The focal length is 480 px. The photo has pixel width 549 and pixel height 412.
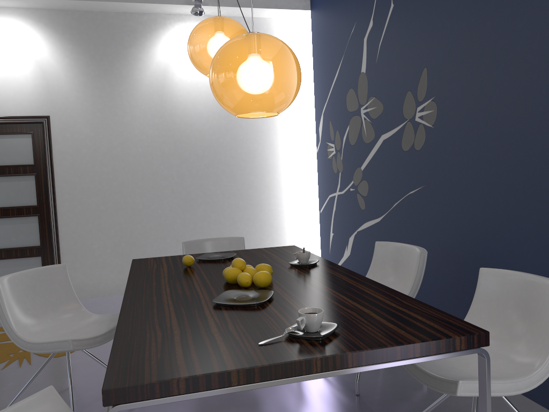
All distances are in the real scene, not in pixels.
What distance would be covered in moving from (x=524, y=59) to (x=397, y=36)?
1399mm

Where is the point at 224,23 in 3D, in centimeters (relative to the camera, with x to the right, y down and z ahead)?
(-26, -95, 247)

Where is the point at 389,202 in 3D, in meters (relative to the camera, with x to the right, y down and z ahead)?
(0.97, -0.03, 4.01)

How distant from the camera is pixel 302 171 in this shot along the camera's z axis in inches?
235

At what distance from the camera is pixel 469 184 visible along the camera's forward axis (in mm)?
2987

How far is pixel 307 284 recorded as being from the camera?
2.19 meters

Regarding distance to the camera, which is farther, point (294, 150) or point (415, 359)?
point (294, 150)

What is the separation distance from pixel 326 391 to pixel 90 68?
430cm

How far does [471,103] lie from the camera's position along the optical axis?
2925mm

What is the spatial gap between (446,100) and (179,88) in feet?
11.0

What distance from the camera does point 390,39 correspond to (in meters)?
3.83

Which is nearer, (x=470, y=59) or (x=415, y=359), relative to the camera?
(x=415, y=359)

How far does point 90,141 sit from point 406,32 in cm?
356

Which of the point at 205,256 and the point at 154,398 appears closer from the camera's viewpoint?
the point at 154,398

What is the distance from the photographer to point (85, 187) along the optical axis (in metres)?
5.33

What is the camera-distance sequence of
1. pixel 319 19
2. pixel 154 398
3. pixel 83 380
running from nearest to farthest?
pixel 154 398 < pixel 83 380 < pixel 319 19

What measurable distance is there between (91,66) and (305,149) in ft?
8.72

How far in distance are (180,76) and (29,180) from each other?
80.1 inches

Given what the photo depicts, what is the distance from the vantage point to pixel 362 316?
167 centimetres

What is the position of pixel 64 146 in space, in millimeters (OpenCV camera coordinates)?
(-2320, -655, 5255)

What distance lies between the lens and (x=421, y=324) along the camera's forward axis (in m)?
1.55

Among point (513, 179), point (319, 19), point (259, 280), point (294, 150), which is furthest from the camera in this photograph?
point (294, 150)

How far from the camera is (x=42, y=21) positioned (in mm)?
5138
